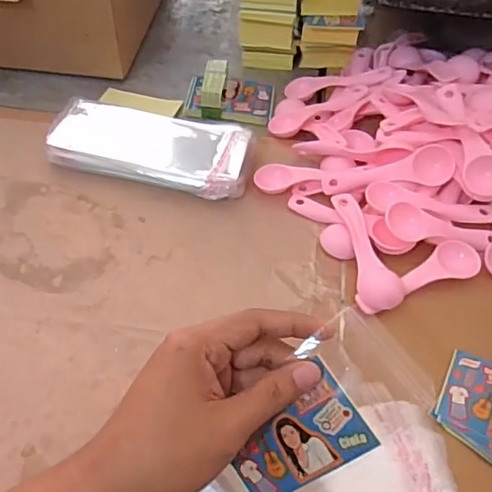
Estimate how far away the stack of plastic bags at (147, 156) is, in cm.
51.9
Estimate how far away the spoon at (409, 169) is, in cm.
47.4
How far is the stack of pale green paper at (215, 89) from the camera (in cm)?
57.4
